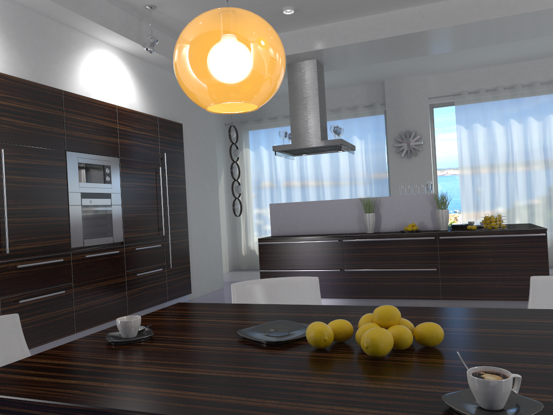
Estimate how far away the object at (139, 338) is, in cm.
163.2
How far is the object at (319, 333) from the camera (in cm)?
139.7
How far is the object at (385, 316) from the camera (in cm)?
140.2
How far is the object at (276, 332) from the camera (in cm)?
157.5
